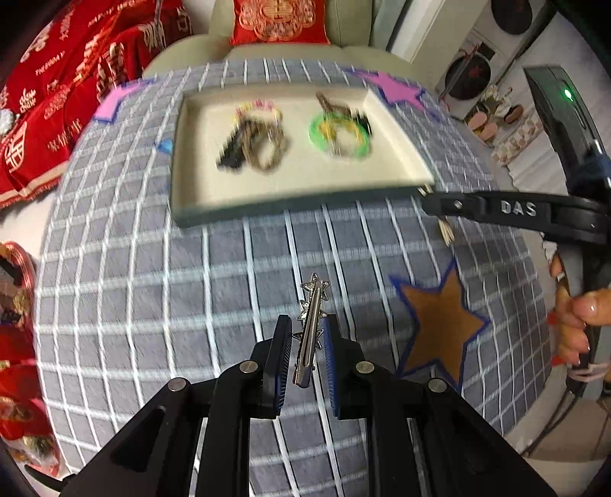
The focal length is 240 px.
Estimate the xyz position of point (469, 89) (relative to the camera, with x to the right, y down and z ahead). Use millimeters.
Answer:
(1291, -1375, 1159)

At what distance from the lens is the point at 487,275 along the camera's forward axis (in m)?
0.252

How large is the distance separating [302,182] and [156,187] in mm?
162

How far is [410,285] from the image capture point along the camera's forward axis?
0.223 metres

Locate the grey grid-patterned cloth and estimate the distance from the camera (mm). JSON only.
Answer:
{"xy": [152, 306], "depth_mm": 170}

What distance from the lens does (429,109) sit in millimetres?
393

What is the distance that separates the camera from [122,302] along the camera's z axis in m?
0.163

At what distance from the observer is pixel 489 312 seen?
0.233 meters

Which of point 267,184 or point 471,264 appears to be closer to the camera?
point 267,184

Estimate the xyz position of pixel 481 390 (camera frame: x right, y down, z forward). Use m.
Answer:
(0.209, 0.156, 0.194)

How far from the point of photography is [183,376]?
0.156m

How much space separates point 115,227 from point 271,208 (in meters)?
0.171

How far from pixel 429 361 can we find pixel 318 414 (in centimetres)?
12.0

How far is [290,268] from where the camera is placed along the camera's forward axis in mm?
205

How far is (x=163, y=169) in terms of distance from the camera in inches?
8.56

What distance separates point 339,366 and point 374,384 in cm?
1.6

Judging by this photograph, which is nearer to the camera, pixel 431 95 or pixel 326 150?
pixel 326 150

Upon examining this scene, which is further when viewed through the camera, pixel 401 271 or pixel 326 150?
pixel 326 150
